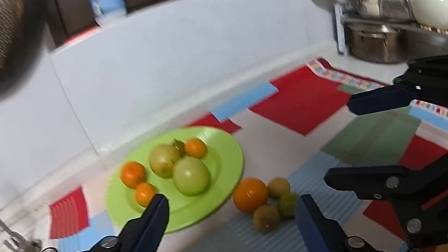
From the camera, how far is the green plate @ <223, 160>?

33cm

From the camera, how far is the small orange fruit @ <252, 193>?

23cm

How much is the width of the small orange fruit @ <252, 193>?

4cm

